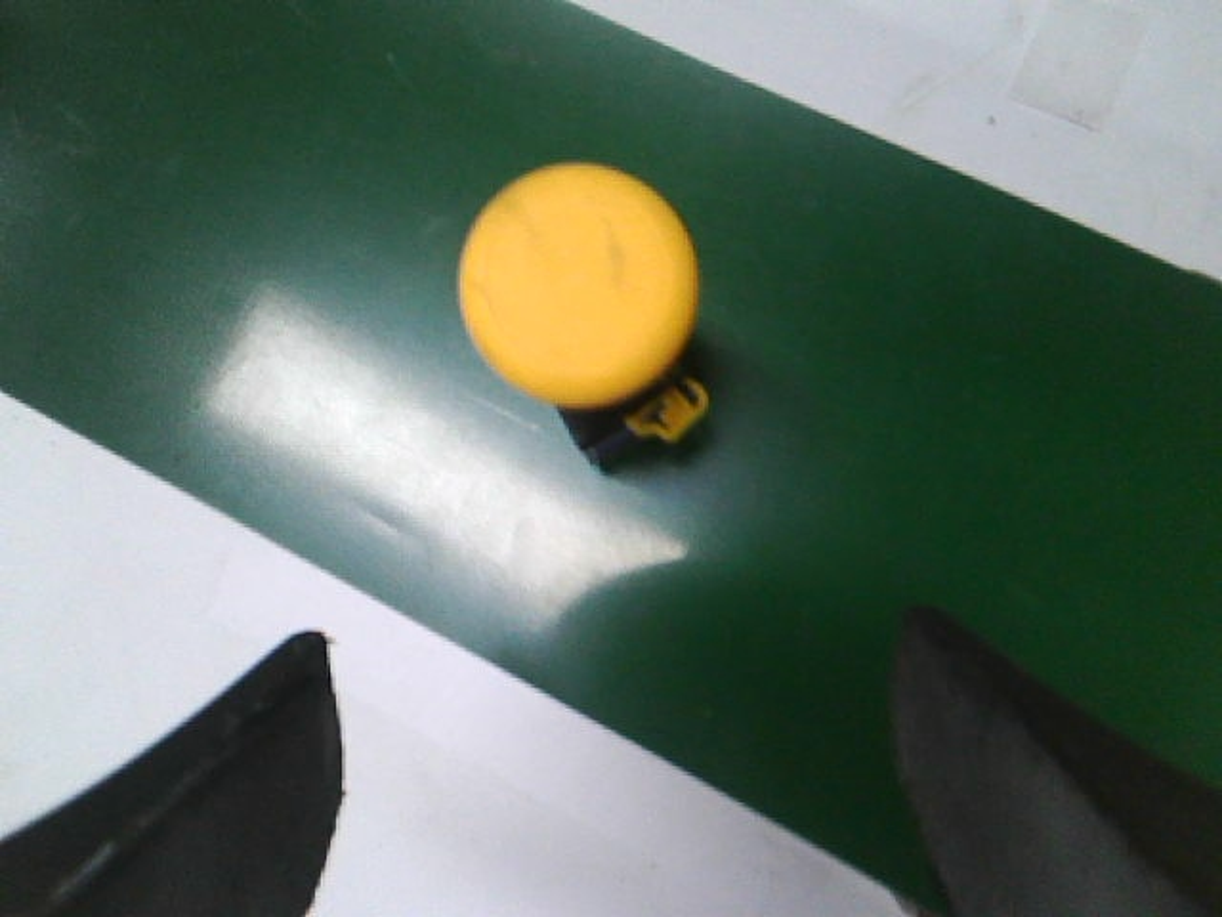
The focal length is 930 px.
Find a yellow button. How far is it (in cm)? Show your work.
Pixel: (579, 285)
Edge pixels: (476, 222), (684, 347)
Span in pixels = √((684 − 476)² + (347 − 222)²) = 243 px
Physical span ≈ 3.6 cm
Distance from the camera = focal length × physical span / span in pixels = 930 × 3.6 / 243 = 13.8 cm
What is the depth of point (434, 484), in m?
0.217
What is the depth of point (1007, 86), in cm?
29.0
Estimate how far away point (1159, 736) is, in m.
0.198
